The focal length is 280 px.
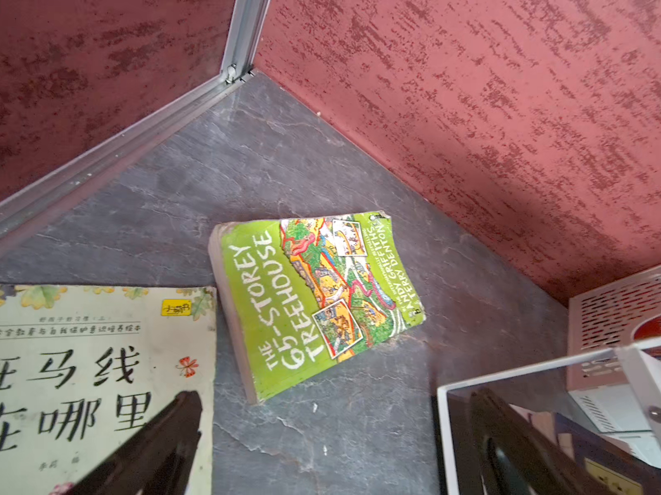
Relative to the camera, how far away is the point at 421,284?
0.373 m

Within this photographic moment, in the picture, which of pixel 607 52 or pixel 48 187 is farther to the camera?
pixel 607 52

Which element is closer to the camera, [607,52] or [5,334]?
[5,334]

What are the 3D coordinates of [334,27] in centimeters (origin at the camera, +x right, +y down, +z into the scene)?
(0.5, -29.7, 39.8)

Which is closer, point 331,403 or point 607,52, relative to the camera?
point 331,403

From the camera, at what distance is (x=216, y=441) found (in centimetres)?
18.7

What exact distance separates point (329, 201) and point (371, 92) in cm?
20.2

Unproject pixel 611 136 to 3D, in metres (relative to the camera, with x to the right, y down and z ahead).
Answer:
(0.399, -0.147, 0.386)

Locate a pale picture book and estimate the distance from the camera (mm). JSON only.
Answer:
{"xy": [70, 364], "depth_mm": 167}

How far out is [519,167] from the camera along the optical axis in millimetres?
449

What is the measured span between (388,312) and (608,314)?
19.24 inches

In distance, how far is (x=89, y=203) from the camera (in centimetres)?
22.0

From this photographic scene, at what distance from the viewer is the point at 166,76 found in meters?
0.338

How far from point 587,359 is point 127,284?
1.083ft

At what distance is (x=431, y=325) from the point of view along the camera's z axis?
0.344 meters

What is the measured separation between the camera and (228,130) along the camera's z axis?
332 mm

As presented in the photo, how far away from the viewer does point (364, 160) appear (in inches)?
17.89

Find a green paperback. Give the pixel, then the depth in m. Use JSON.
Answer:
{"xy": [315, 296], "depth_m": 0.247}

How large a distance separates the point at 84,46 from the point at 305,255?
239 millimetres
